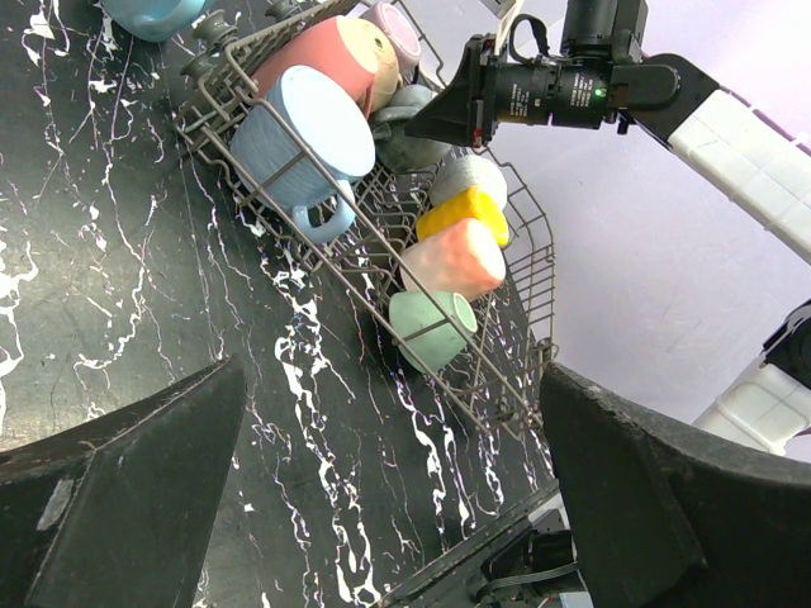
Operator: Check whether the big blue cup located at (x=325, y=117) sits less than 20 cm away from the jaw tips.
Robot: nope
